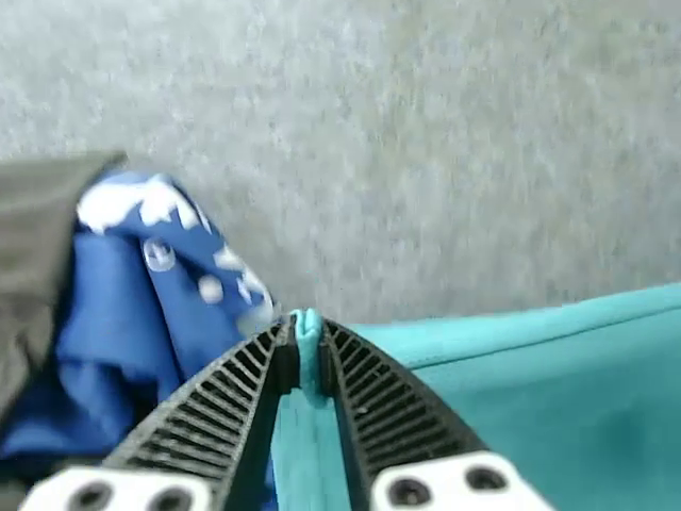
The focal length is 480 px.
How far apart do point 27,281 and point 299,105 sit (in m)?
0.161

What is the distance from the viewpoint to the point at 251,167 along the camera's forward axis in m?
0.262

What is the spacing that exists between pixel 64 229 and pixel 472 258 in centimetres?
18.0

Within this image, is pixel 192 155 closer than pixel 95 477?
No

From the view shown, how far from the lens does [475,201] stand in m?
0.245

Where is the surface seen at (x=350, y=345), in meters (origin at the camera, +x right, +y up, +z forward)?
(0.005, -0.023, 0.120)

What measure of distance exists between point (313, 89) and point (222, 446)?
22.9 cm

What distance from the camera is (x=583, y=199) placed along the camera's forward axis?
241mm

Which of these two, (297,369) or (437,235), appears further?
(437,235)

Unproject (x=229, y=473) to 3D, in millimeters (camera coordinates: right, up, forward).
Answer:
(-16, -36, 78)

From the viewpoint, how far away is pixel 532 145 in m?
0.253

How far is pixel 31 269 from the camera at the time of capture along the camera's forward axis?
18.6 cm

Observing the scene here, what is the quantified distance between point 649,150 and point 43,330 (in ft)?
0.943

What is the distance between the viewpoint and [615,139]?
0.250m

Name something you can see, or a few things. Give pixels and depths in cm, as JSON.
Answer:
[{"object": "crumpled blue patterned shirt", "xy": [150, 289], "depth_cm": 19.1}]

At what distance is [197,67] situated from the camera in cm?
28.7

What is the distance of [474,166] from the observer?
0.826ft

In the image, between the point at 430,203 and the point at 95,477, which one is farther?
the point at 430,203
